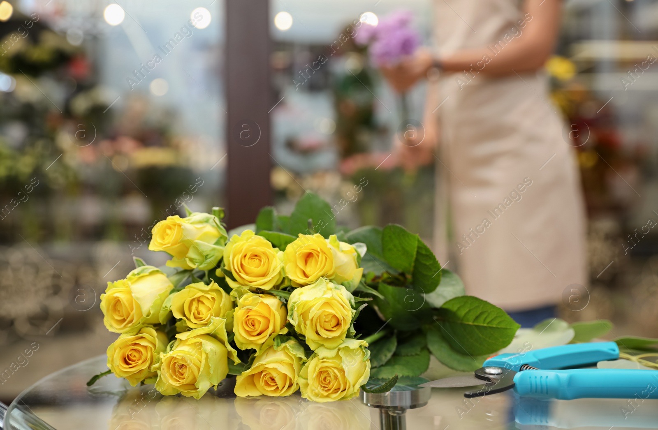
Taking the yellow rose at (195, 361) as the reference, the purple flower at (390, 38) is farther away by 80 centimeters.
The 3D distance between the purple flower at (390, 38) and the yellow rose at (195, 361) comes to 92 centimeters.
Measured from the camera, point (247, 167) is 130 centimeters away.
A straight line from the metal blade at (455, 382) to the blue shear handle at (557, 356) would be 11 centimeters long.
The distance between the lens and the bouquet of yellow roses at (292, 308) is 59 centimeters.
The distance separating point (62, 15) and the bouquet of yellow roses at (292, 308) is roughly 147 centimeters.
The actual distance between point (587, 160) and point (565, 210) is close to 80 centimeters.
